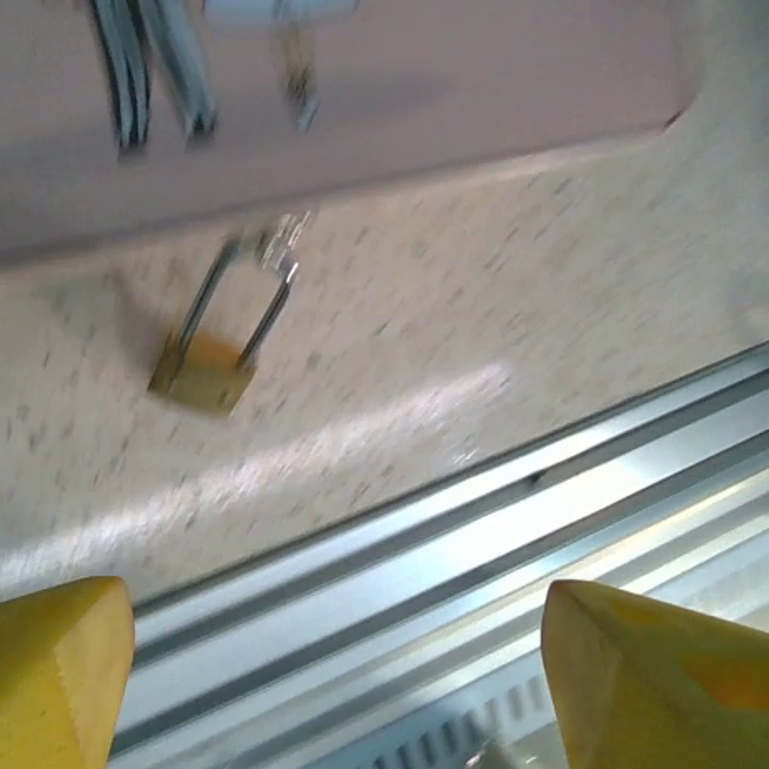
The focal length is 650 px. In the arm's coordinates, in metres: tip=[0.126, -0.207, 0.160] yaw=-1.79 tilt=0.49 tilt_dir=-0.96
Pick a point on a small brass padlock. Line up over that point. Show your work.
Small brass padlock: pixel (203, 373)
Going straight down, the gripper lands at: (197, 427)
Gap right in the image ≈ 0.000 m
Gap up in the image ≈ 0.022 m
Image right, in the arm's axes = (cos(yaw), sin(yaw)) = (cos(-1.79), sin(-1.79)) = (-0.217, -0.976)
Image up, in the arm's axes = (-sin(yaw), cos(yaw)) = (0.976, -0.217)
Move = gap right * image right + gap up * image up = 0.000 * (-0.217, -0.976) + 0.022 * (0.976, -0.217) = (0.021, -0.005) m
Target = tip + move = (0.126, -0.207) + (0.021, -0.005) = (0.147, -0.212) m
Length of the move = sqrt(0.021^2 + (-0.005)^2) = 0.022 m
Lined up before the move (within 0.02 m)? 0.022 >= 0.02, so no
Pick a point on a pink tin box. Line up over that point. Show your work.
Pink tin box: pixel (460, 94)
Going straight down, the gripper lands at: (197, 427)
Gap right in the image ≈ 0.052 m
Gap up in the image ≈ 0.095 m
Image right, in the arm's axes = (cos(yaw), sin(yaw)) = (cos(-1.79), sin(-1.79)) = (-0.217, -0.976)
Image up, in the arm's axes = (-sin(yaw), cos(yaw)) = (0.976, -0.217)
Move = gap right * image right + gap up * image up = 0.052 * (-0.217, -0.976) + 0.095 * (0.976, -0.217) = (0.081, -0.071) m
Target = tip + move = (0.126, -0.207) + (0.081, -0.071) = (0.207, -0.278) m
Length of the move = sqrt(0.081^2 + (-0.071)^2) = 0.108 m
Lined up before the move (within 0.02 m)? 0.108 >= 0.02, so no
